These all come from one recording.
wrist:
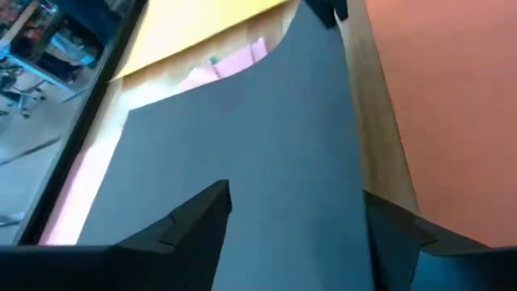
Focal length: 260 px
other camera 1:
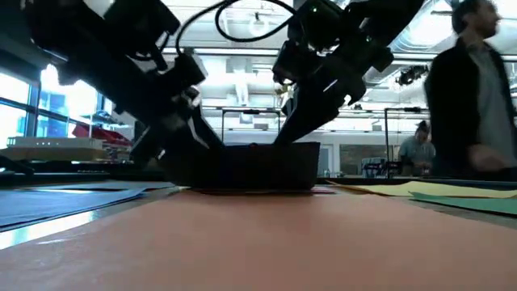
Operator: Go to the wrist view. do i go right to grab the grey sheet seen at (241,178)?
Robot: no
